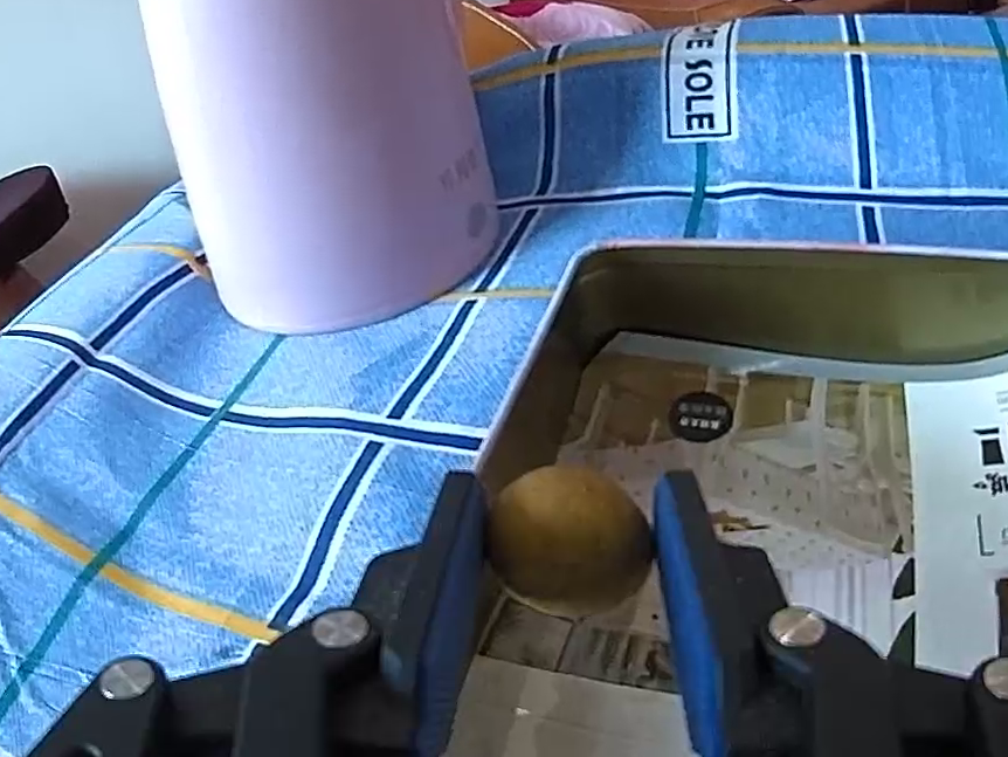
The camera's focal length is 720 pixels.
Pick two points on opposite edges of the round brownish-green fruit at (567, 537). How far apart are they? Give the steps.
Physical size: about 2.6 cm
Opposite edges: (549, 464), (587, 614)
Apparent size = sqrt((587 - 549)^2 + (614 - 464)^2) = 155 px
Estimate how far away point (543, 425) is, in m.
0.18
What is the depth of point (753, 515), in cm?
17.5
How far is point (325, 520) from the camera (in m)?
0.20
